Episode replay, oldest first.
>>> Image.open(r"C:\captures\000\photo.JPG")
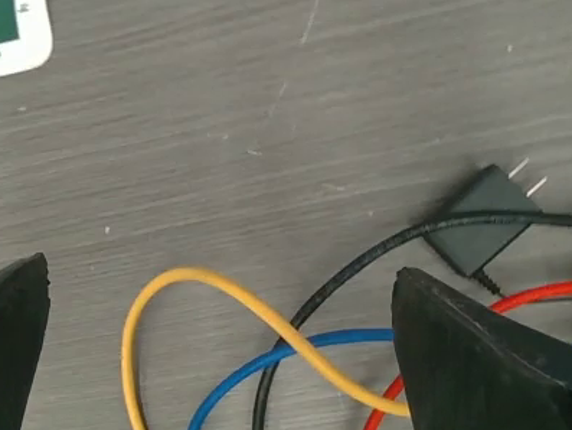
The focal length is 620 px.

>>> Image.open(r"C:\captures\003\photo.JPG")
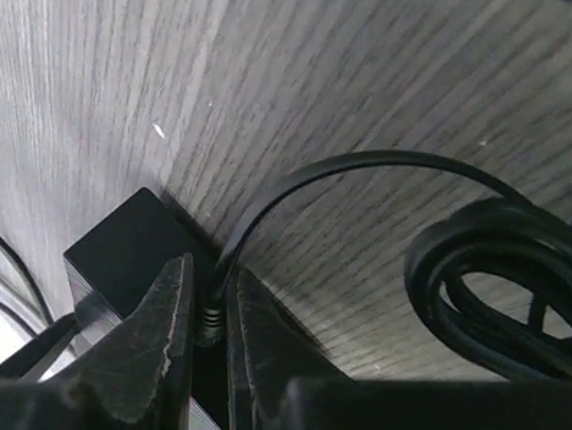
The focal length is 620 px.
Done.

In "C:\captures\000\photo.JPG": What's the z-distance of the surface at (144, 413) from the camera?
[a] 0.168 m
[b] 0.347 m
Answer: b
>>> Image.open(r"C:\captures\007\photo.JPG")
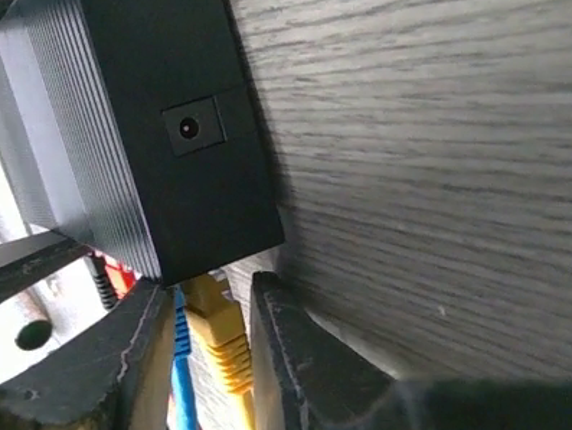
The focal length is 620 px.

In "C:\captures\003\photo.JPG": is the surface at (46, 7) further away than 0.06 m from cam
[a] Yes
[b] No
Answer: a
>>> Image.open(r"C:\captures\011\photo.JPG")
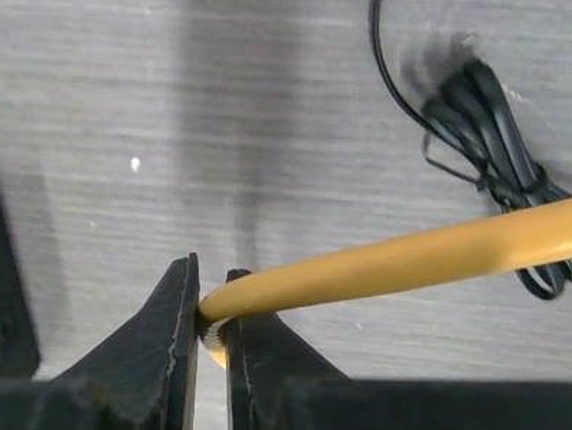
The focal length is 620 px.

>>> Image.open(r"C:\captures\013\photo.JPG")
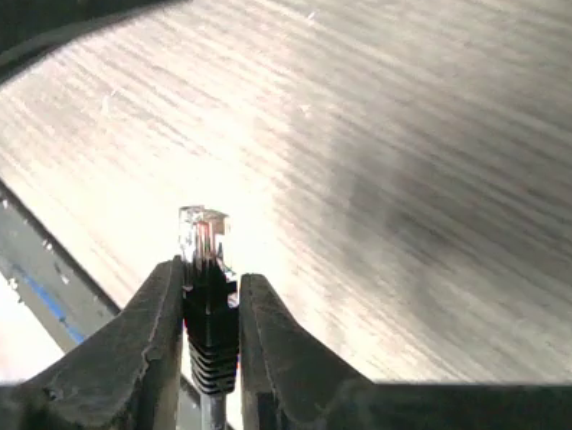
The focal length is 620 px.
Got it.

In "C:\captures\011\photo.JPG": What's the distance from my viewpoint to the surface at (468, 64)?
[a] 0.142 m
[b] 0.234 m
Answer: a
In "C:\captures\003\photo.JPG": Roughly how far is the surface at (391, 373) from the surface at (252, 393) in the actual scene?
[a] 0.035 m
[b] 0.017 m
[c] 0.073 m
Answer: c
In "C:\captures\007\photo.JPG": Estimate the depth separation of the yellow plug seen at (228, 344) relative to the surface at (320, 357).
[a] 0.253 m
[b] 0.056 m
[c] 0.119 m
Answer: b
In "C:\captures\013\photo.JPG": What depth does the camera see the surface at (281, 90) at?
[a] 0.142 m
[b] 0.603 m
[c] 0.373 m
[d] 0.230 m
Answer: a
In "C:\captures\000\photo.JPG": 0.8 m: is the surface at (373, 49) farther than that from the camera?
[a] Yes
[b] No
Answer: b
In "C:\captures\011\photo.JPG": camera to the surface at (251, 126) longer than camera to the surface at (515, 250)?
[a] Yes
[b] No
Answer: a
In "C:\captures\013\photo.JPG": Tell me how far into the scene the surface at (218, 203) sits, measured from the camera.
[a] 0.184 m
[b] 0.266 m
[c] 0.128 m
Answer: a
